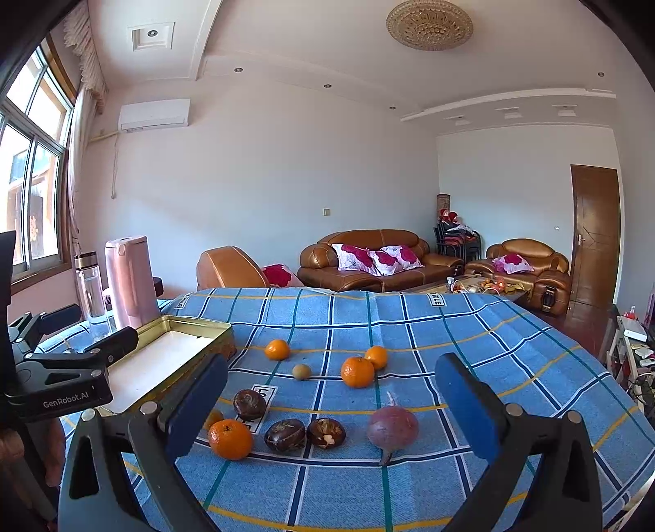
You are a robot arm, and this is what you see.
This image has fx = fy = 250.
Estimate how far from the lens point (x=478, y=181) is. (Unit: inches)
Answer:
Its depth is about 139.6 in.
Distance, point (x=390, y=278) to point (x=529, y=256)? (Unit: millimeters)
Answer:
approx 2190 mm
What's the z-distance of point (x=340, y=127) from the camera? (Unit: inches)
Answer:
116.8 in or so.
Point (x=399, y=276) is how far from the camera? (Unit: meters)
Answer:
2.647 m, roughly.
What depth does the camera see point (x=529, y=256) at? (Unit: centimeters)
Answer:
I'd estimate 269.1 cm.
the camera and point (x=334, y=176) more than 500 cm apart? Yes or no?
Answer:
No
